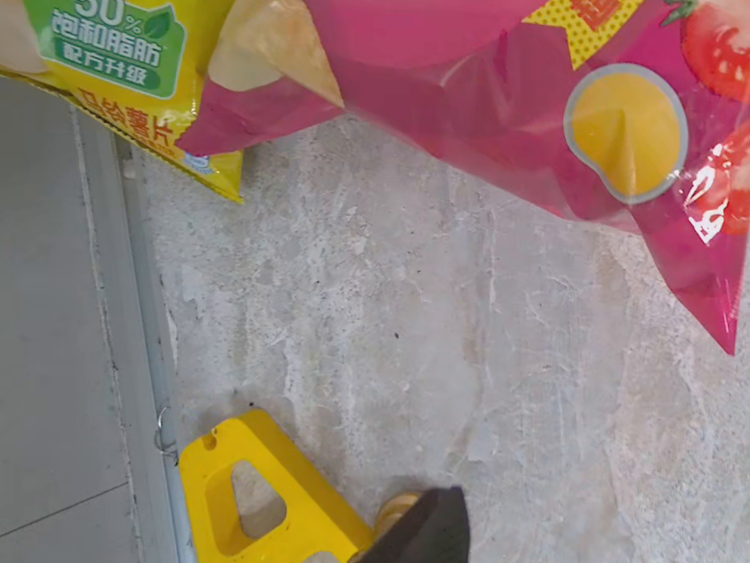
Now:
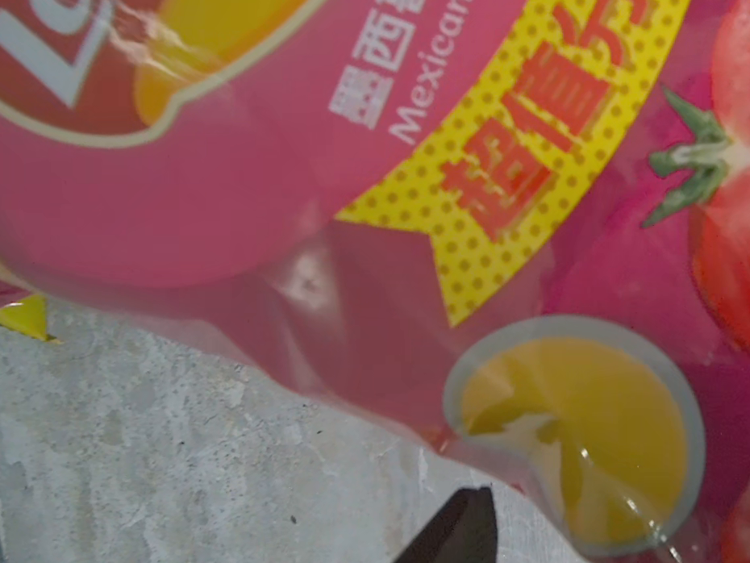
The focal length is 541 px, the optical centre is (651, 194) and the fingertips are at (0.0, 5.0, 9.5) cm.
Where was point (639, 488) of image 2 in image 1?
[658, 152]
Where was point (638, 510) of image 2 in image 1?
[657, 166]
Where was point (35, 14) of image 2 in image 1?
out of view
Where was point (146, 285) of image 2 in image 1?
[414, 63]
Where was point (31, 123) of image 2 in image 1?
out of view
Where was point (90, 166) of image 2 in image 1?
[397, 6]
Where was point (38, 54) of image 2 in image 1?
out of view
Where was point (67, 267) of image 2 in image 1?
[375, 61]
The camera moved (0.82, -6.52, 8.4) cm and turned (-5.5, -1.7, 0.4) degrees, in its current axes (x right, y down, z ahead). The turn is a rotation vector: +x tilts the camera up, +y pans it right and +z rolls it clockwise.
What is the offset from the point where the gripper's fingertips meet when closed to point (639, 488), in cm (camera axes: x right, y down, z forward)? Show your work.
In image 1: (658, 152)
Lens distortion: small
Without the rotation = (658, 152) rotated by (5.5, 1.7, -0.4) degrees = (674, 99)
Parallax in y = 99 - 488 = -389 px
Pixels from centre = 99 - 194 = -95 px
Depth = (focal length * move down - pixels from centre * move ahead) / parallax = (541 * (-6.52) - (-95) * 8.4) / (-389) = (-3527.32 - (-798)) / (-389) = -2729.32 / (-389) = 7.0 cm
Right of the camera ≈ -0.1 cm
Down from the camera ≈ 3.6 cm
From the fingertips = (right, down, depth) - fingertips = (-0.1, 3.6, 7.0) - (0.0, 5.0, 9.5) = (-0.1, -1.4, -2.5) cm
Between the fingers? no
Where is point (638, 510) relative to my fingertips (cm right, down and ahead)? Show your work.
In image 1: (657, 166)
Lens distortion: small
Without the rotation = (657, 166) rotated by (5.5, 1.7, -0.4) degrees = (673, 113)
Parallax in y = 113 - 510 = -397 px
Pixels from centre = 113 - 194 = -81 px
Depth = (focal length * move down - pixels from centre * move ahead) / parallax = (541 * (-6.52) - (-81) * 8.4) / (-397) = (-3527.32 - (-680.4)) / (-397) = -2846.92 / (-397) = 7.2 cm
Right of the camera ≈ -0.2 cm
Down from the camera ≈ 3.9 cm
From the fingertips = (right, down, depth) - fingertips = (-0.2, 3.9, 7.2) - (0.0, 5.0, 9.5) = (-0.2, -1.1, -2.3) cm
Between the fingers? no
